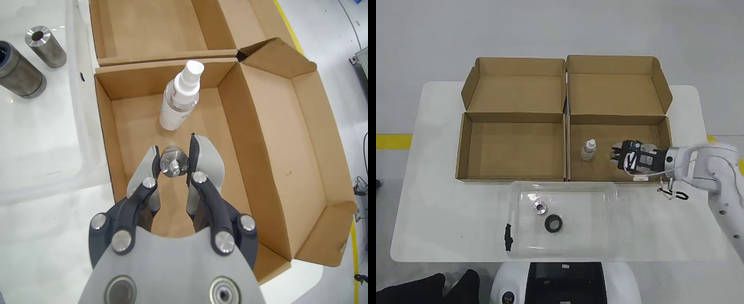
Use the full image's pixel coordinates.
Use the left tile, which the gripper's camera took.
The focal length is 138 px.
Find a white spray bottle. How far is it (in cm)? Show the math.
Pixel: (180, 99)
Endpoints: (163, 92), (199, 98)
Size in pixels = √((199 - 163)² + (98 - 92)²) = 36 px
Physical size ≈ 4.0 cm
Depth = focal length × physical size / size in pixels = 138 × 4.0 / 36 = 15.3 cm
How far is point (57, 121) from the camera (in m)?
0.211
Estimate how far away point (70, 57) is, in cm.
13.5
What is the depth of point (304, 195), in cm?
23.3
